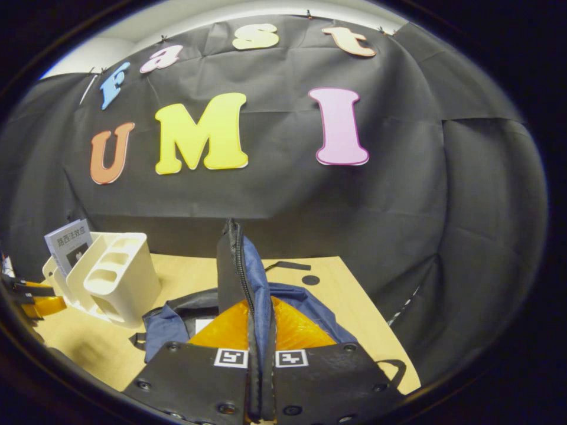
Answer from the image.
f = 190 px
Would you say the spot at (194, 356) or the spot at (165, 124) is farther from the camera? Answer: The spot at (165, 124).
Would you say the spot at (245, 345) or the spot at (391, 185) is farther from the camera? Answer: The spot at (391, 185).
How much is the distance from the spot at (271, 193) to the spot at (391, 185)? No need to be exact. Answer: 40 centimetres.
